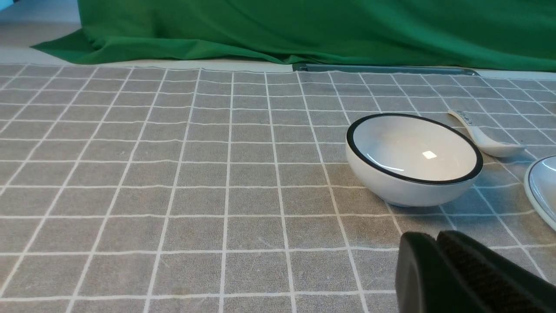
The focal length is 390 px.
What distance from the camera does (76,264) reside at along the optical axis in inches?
11.00

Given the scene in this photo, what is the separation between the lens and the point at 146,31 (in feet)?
1.969

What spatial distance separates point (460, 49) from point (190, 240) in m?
0.543

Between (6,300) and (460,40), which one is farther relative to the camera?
(460,40)

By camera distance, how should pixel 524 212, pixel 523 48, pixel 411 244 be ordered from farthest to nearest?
pixel 523 48, pixel 524 212, pixel 411 244

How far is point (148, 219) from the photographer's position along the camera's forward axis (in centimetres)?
31.9

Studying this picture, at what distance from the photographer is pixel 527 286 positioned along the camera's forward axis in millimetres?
88

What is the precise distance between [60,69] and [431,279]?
59.4cm

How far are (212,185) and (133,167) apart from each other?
8.1 cm

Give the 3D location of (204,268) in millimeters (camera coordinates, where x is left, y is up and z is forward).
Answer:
(54, -77, 283)

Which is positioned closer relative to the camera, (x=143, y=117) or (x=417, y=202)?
(x=417, y=202)

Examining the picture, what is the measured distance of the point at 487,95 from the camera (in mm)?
572

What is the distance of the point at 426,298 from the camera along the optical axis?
8.4 centimetres

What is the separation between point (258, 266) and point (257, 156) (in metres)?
0.145

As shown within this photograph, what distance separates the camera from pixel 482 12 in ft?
2.013

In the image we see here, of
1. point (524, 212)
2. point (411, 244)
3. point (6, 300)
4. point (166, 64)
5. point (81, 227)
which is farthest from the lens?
point (166, 64)

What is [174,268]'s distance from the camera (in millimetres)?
282

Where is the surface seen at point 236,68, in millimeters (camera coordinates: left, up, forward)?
(65, 140, 593)

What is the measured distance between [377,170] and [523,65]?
50.9 centimetres

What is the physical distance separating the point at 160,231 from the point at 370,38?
1.532 ft

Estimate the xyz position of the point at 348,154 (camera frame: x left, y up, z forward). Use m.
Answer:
(-0.060, 0.006, 0.339)

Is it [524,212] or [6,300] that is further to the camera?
[524,212]

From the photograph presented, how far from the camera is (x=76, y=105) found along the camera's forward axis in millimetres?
468
